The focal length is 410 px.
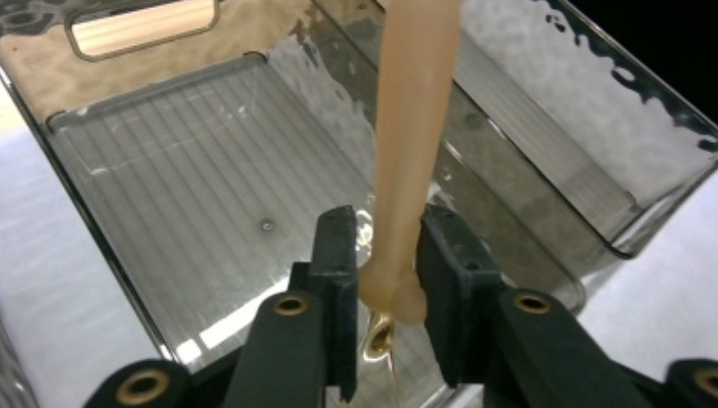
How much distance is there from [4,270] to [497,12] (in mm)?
384

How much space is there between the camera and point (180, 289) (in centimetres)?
20.9

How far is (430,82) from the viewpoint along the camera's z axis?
0.08m

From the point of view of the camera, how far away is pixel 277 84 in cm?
29.7

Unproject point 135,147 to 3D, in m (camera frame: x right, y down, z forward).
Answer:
(-0.134, -0.034, 0.244)

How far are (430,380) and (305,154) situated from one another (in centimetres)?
15.6

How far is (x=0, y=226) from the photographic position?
0.670 feet

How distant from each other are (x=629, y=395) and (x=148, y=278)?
0.21 m

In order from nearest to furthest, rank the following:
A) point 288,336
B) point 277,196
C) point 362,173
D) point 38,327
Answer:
point 288,336
point 38,327
point 277,196
point 362,173

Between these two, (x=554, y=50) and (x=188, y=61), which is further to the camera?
(x=554, y=50)

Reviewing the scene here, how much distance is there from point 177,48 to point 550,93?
28.9cm

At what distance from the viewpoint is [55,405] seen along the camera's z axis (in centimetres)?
17.4

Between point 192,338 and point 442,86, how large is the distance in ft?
0.58

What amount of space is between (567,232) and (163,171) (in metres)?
0.23

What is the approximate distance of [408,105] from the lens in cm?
8.4

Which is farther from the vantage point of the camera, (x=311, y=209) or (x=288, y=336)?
(x=311, y=209)

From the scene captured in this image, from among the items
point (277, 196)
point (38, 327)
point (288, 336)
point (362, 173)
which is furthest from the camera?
point (362, 173)

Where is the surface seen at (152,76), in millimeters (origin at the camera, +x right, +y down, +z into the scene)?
(-135, -83, 267)

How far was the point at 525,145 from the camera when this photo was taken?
0.33 m

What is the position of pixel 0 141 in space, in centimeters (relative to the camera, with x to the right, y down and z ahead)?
(-20.1, -3.5, 22.6)

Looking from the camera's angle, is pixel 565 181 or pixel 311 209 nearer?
pixel 311 209

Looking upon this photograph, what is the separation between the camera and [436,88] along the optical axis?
0.08 meters

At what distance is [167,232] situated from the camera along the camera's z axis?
22.3 centimetres
